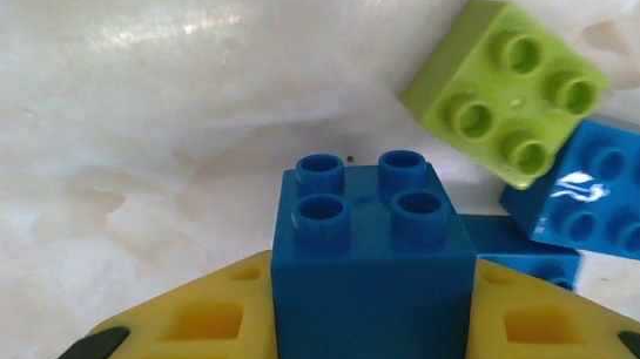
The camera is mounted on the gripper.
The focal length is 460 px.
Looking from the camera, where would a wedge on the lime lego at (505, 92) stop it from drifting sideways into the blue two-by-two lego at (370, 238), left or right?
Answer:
Left
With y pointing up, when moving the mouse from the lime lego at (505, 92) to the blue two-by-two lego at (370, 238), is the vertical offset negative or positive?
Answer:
Negative
